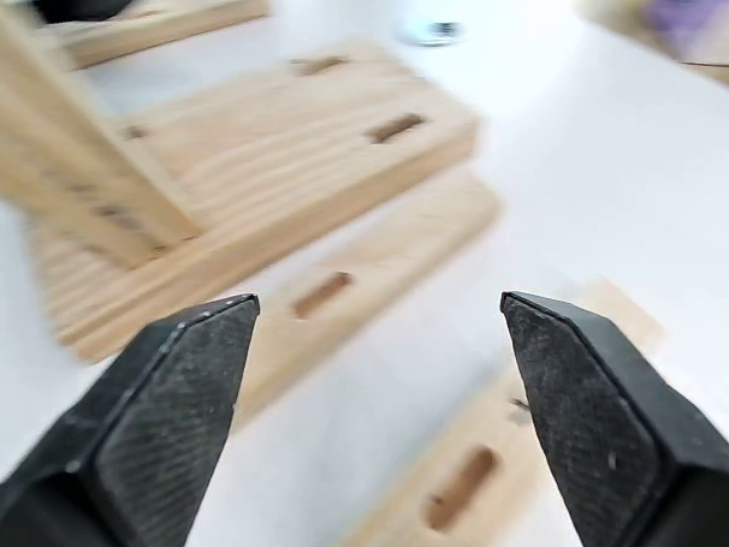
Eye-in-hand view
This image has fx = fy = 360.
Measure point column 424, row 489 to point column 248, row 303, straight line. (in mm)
80 millimetres.

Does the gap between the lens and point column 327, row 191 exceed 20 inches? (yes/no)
No.

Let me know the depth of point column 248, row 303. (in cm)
9.7 centimetres.

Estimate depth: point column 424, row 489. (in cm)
11.2 centimetres.

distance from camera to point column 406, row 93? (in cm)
24.0 centimetres.

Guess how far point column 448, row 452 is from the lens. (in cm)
11.8 centimetres.

